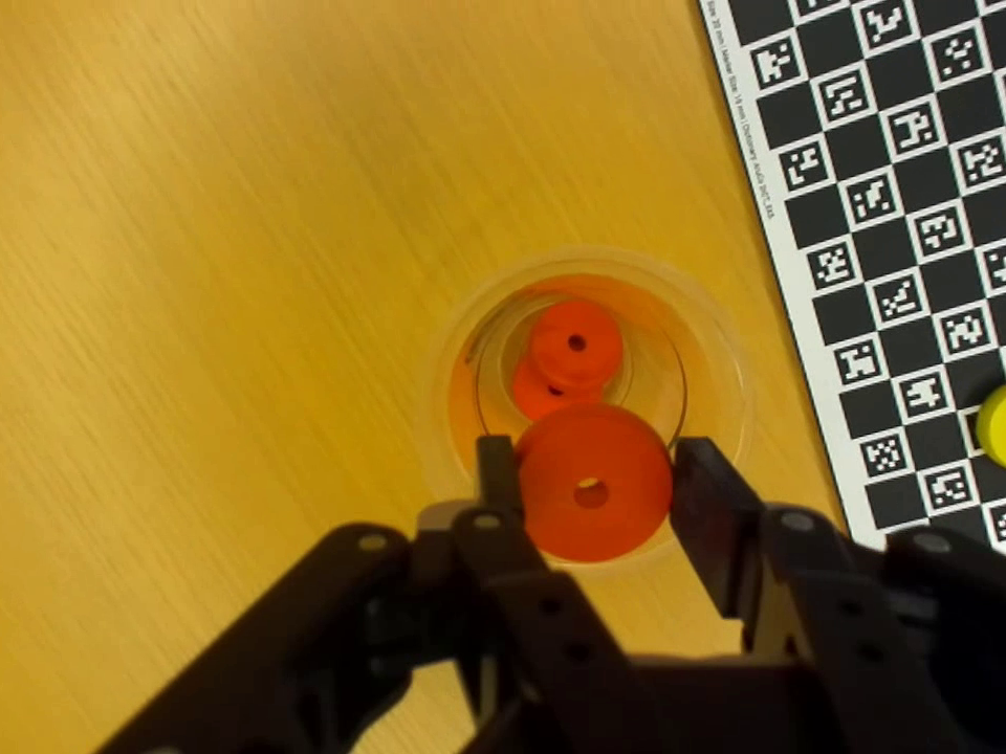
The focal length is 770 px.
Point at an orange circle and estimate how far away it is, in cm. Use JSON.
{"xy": [573, 336], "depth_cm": 29.9}
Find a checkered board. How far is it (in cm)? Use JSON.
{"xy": [927, 111], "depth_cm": 28.7}
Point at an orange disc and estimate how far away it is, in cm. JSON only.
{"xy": [596, 474], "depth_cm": 16.6}
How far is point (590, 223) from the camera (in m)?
0.31
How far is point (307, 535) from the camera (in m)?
0.35
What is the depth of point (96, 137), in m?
0.33
